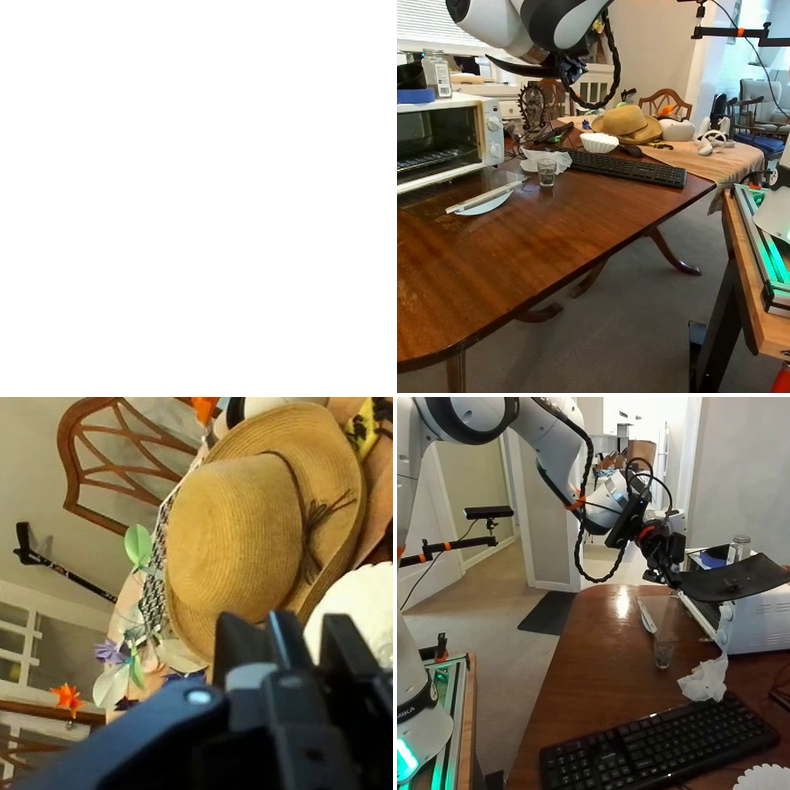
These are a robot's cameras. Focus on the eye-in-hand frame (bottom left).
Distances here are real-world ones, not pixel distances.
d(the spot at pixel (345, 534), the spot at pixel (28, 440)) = 1.56 m.
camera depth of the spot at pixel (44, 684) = 2.24 m.
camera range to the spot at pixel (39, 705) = 2.03 m.
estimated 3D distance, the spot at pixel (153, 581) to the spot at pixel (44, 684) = 1.41 m.
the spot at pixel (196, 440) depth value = 1.76 m.
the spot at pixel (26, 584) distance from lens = 2.46 m.
